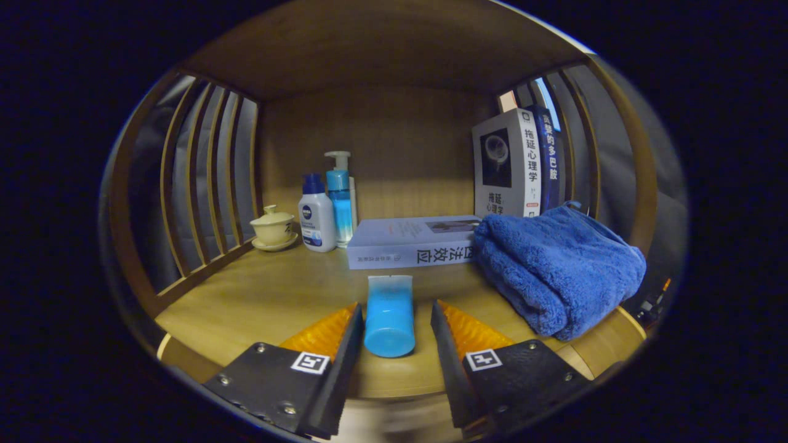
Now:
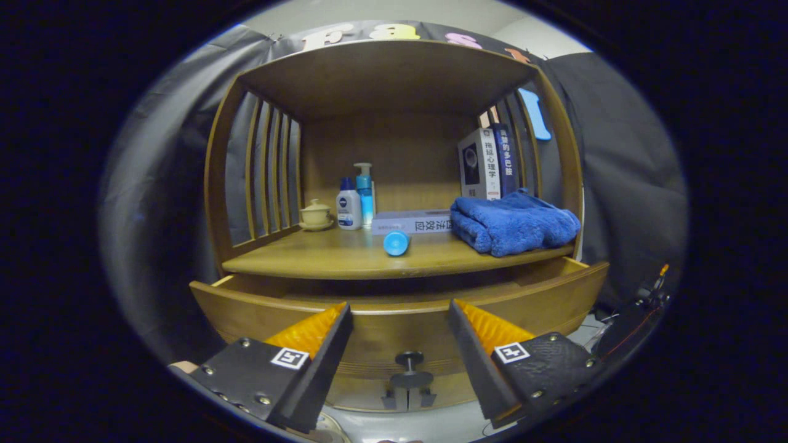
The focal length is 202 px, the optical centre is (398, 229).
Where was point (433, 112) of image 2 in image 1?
[438, 86]
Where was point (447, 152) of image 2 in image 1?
[456, 138]
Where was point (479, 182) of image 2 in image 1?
[510, 186]
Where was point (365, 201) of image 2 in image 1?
[340, 207]
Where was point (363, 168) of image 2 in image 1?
[338, 159]
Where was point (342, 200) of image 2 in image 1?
[306, 209]
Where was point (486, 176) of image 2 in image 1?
[525, 180]
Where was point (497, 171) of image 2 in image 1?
[539, 173]
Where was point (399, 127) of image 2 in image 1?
[392, 103]
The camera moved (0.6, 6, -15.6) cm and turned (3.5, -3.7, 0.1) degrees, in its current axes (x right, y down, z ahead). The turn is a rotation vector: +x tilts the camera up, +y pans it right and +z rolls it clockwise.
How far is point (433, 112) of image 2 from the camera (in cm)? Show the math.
In image 1: (438, 86)
Lens distortion: too large to triangulate
Depth by eye: about 48.8 cm
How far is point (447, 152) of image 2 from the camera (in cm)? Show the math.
In image 1: (456, 138)
Lens distortion: too large to triangulate
Depth by eye: about 52.6 cm
